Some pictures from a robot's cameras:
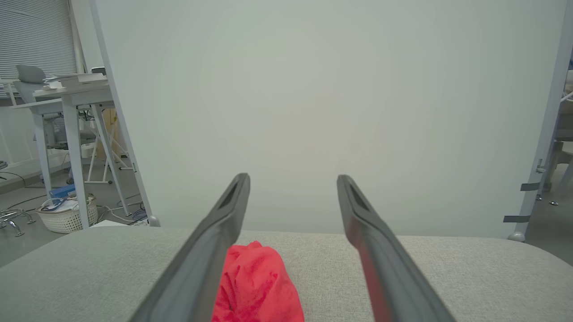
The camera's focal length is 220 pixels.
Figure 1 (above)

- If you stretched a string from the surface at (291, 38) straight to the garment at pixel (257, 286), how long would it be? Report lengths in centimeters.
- 53.9 centimeters
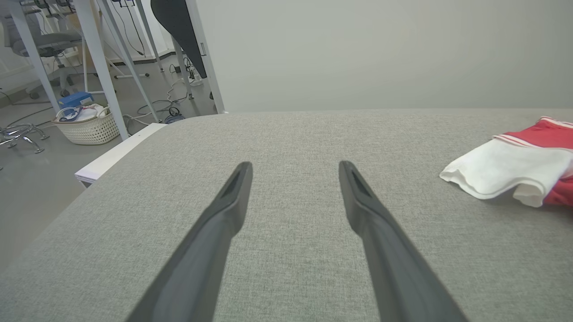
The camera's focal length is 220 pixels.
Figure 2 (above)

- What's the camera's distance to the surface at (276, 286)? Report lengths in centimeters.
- It's 17.1 centimeters away.
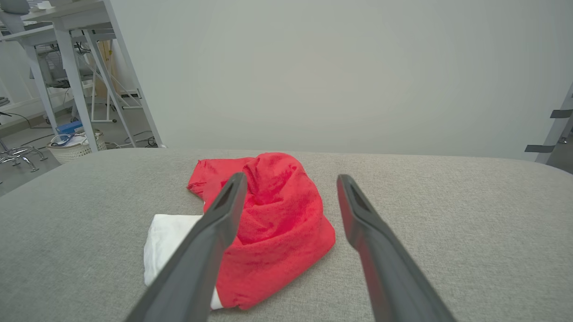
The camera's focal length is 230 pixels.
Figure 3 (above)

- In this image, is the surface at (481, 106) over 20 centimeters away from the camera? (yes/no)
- Yes
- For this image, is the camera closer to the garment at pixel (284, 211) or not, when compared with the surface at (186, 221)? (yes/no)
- Yes
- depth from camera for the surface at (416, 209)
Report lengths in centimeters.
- I'd say 28.9 centimeters.
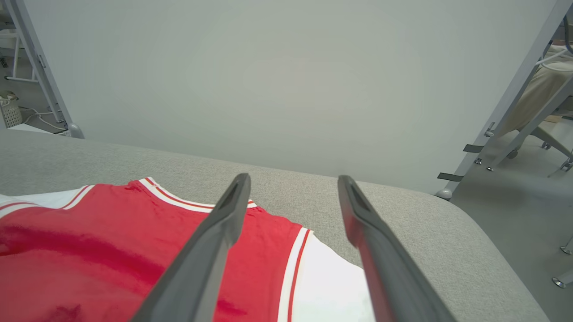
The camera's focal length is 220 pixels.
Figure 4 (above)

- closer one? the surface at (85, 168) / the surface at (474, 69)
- The surface at (85, 168) is in front.
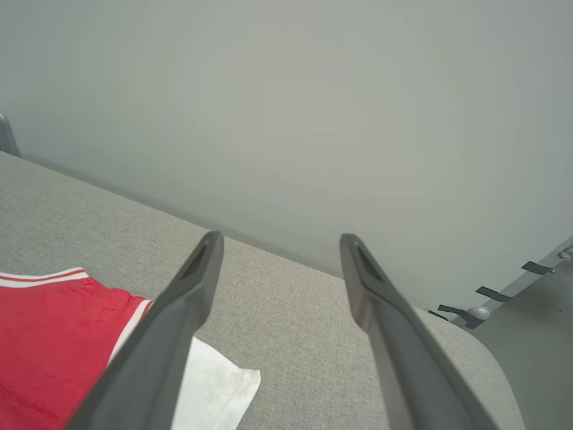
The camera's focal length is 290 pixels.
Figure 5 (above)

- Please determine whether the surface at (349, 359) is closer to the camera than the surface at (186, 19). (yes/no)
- Yes
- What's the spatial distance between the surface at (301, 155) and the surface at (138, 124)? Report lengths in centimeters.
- Best guess: 32.8 centimeters.
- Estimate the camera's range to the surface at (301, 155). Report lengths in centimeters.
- Estimated at 51.2 centimeters.
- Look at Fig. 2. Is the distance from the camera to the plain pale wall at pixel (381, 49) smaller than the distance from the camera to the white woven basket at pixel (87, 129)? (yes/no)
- Yes
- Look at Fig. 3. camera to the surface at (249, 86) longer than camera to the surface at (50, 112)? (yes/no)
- No
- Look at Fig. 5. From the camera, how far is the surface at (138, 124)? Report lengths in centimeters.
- I'd say 55.5 centimeters.
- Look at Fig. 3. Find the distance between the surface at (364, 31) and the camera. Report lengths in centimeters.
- The depth is 52.3 centimeters.
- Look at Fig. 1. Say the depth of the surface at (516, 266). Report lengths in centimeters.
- 32.2 centimeters or so.
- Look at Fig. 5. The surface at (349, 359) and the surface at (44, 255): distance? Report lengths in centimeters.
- The distance is about 34.3 centimeters.
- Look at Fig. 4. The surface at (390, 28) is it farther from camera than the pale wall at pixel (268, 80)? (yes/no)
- No
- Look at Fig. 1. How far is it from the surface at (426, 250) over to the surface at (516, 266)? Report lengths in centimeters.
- I'd say 12.7 centimeters.
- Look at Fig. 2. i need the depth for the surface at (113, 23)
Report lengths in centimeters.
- Estimated at 101.4 centimeters.
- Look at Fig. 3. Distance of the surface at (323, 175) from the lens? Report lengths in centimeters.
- 37.5 centimeters.
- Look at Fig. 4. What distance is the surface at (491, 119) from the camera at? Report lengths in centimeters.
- That's 49.5 centimeters.
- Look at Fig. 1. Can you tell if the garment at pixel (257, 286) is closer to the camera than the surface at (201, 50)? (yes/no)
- Yes
